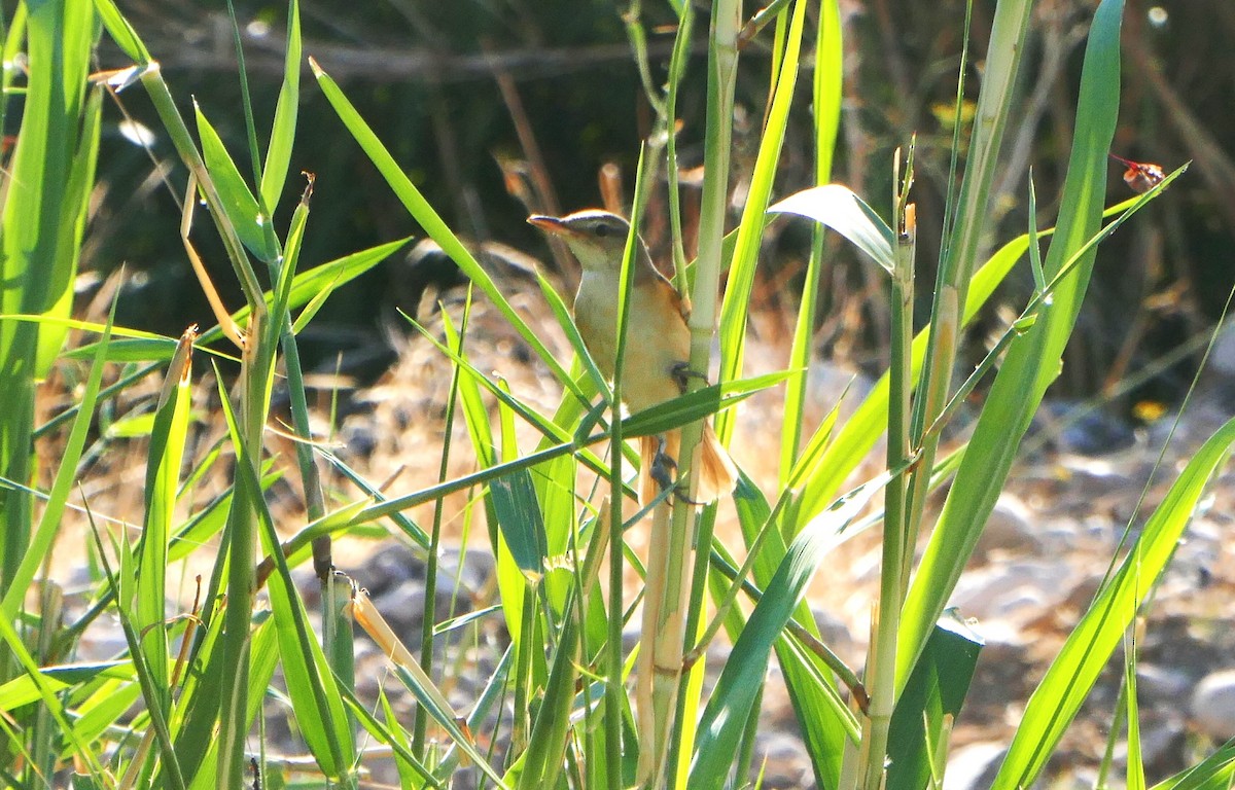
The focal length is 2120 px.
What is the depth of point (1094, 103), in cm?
66.8
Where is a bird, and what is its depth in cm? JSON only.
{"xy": [643, 342], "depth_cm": 92.1}
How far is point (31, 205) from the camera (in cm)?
75.7
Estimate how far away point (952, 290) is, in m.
0.658
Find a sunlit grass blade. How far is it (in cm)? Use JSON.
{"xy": [161, 521], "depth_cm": 69.5}
